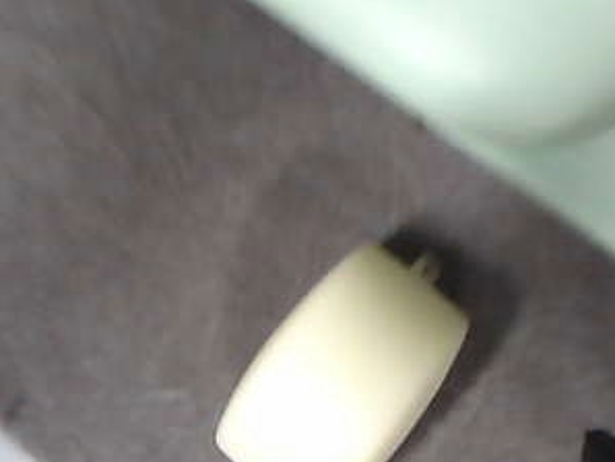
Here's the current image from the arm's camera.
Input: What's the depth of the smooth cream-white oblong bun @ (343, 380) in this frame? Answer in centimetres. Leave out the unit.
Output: 20.2
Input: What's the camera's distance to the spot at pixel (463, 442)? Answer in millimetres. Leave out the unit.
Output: 233
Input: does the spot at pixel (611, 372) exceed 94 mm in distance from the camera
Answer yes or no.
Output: Yes.
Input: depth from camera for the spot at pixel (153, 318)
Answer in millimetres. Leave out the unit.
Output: 255
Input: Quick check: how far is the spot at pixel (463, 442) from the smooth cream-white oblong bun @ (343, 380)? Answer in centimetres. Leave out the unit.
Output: 4.8
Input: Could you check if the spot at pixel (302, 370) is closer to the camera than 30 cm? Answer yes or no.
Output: Yes.
